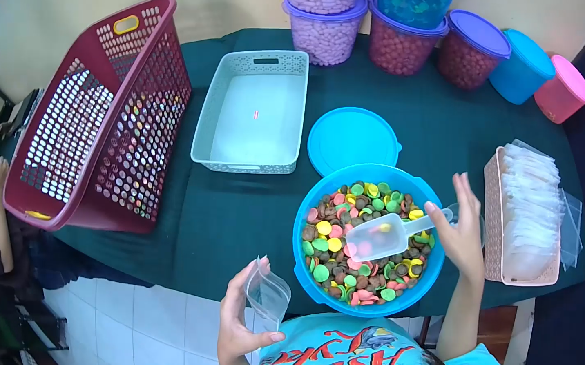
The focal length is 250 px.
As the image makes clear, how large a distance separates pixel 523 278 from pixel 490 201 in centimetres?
23.0

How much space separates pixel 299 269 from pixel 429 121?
0.502m

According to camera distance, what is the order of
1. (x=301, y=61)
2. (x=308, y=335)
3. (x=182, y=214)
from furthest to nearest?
(x=301, y=61) → (x=182, y=214) → (x=308, y=335)

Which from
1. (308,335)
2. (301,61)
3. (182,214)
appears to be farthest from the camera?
(301,61)

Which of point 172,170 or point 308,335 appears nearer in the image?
point 308,335

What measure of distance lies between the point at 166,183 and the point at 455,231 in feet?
1.965

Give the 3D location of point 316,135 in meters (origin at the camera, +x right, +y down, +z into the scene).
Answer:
(0.054, -0.105, 0.556)

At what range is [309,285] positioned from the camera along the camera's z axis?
0.296 meters

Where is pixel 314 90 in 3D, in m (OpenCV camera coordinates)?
(0.055, -0.242, 0.627)

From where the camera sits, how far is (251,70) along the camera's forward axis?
0.630 m

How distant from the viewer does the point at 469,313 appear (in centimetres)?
23.3

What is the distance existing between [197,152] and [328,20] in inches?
16.32

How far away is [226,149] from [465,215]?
0.496 metres

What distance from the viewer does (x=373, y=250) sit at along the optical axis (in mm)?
337

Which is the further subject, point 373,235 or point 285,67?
point 285,67

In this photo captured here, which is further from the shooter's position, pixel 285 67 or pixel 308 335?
pixel 285 67

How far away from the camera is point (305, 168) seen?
551mm

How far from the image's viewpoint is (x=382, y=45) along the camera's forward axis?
0.547 m

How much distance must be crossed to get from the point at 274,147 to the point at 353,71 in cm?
31.8

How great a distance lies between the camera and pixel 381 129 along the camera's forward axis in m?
0.544

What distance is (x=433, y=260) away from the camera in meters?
0.298

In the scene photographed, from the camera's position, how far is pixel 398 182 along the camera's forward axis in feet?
1.152

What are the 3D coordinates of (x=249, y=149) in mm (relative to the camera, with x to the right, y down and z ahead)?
(-98, -75, 561)
